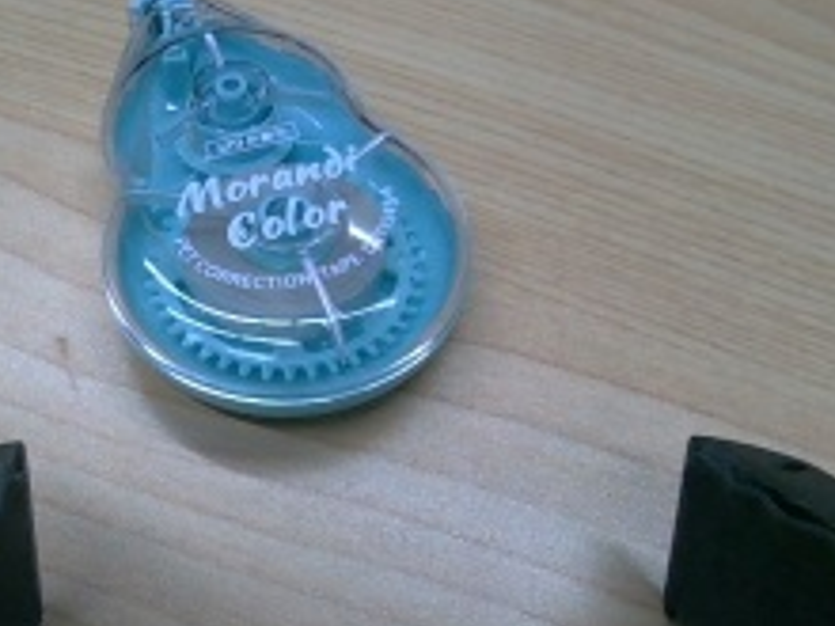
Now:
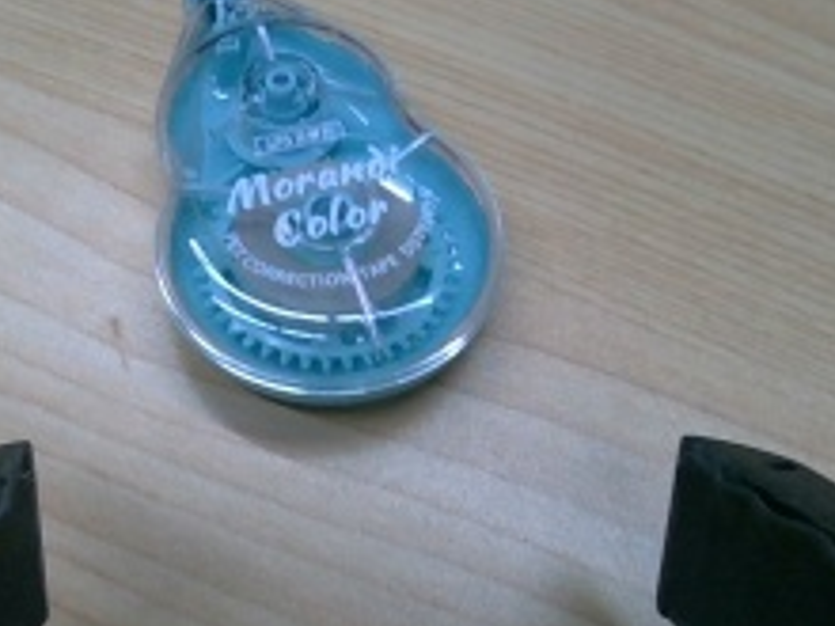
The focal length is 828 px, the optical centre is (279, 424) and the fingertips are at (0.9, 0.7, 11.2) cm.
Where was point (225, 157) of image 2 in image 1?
[175, 165]
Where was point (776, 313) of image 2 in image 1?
[755, 306]
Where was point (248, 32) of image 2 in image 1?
[196, 40]
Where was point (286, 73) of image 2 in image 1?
[236, 78]
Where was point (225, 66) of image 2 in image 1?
[172, 75]
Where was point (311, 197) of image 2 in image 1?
[266, 198]
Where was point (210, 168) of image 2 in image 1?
[159, 175]
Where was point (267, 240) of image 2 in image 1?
[221, 245]
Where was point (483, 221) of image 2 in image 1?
[449, 222]
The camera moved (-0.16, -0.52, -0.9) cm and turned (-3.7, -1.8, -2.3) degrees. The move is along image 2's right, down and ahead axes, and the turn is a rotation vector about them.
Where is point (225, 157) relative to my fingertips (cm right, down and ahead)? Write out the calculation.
In image 1: (175, 165)
Lens distortion: small
Corrected for the turn = (175, 165) rotated by (3.7, 1.8, 2.3) degrees = (211, 102)
Disparity in y = 102 - 157 = -55 px
Pixels from centre = 102 - 424 = -322 px
Depth = (focal length * move down - pixels from centre * move ahead) / disparity = (828 * (-0.52) - (-322) * (-0.9)) / (-55) = (-430.56 - 289.8) / (-55) = -720.36 / (-55) = 13.1 cm
Right of the camera = (x - centre x) * depth / focal length = (225 - 279) * 13.1 / 828 = -0.9 cm
Down from the camera = (y - centre y) * depth / focal length = (157 - 424) * 13.1 / 828 = -4.2 cm
Offset = (right, down, depth) - fingertips = (-0.9, -4.2, 13.1) - (0.9, 0.7, 11.2) = (-1.8, -4.9, 1.9) cm
Would the fingertips close on that exact spot? no
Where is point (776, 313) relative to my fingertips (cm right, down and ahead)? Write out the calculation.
In image 1: (755, 306)
Lens distortion: small
Corrected for the turn = (755, 306) rotated by (3.7, 1.8, 2.3) degrees = (801, 268)
Disparity in y = 268 - 313 = -45 px
Pixels from centre = 268 - 424 = -156 px
Depth = (focal length * move down - pixels from centre * move ahead) / disparity = (828 * (-0.52) - (-156) * (-0.9)) / (-45) = (-430.56 - 140.4) / (-45) = -570.96 / (-45) = 12.7 cm
Right of the camera = (x - centre x) * depth / focal length = (776 - 279) * 12.7 / 828 = 7.6 cm
Down from the camera = (y - centre y) * depth / focal length = (313 - 424) * 12.7 / 828 = -1.7 cm
Offset = (right, down, depth) - fingertips = (7.6, -1.7, 12.7) - (0.9, 0.7, 11.2) = (6.7, -2.4, 1.5) cm
Would the fingertips close on that exact spot? no
